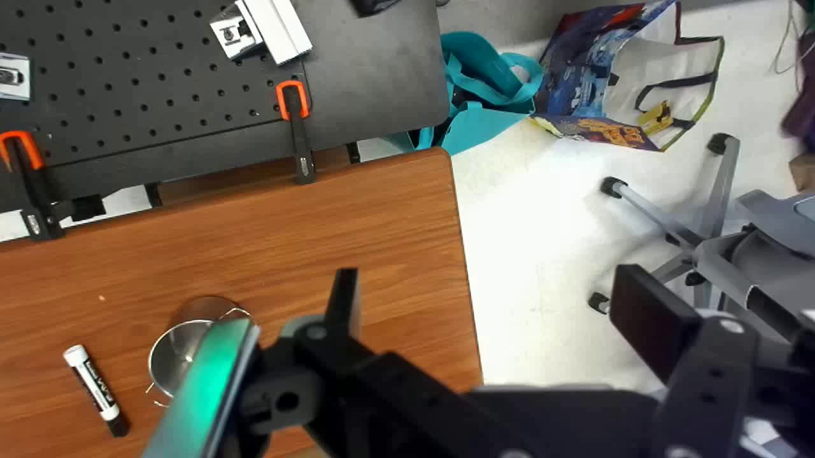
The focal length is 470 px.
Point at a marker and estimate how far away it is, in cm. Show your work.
Position in the image: (95, 385)
Opposite edges: (70, 346), (126, 435)
Span in pixels = sqrt((126 - 70)^2 + (435 - 346)^2) = 105 px
Real span: about 12.2 cm
Distance = focal length * real span / span in pixels = 470 * 12.2 / 105 = 54.6 cm
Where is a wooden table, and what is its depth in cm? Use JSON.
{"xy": [222, 254], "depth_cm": 51.3}
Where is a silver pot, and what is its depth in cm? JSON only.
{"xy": [170, 360], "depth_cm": 49.8}
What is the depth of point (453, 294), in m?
0.591
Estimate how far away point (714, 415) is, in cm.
7.7
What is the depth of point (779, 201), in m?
1.027
